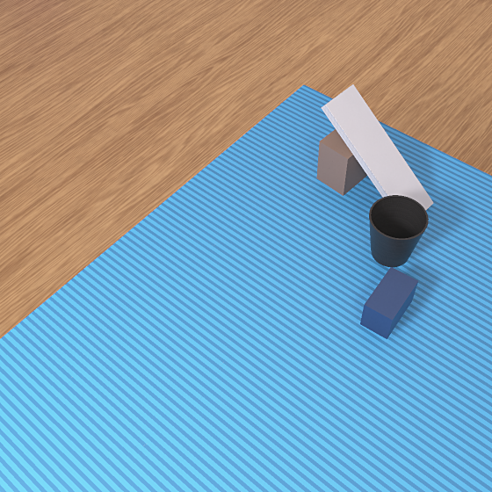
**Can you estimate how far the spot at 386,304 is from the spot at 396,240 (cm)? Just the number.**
10.2

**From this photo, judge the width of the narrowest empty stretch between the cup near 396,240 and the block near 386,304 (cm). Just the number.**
3.2

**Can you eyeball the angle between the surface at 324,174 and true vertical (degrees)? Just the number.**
0

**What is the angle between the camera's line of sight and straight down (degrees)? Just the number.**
37

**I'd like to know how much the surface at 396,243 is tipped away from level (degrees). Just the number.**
83

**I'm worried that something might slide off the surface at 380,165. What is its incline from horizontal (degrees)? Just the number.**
37

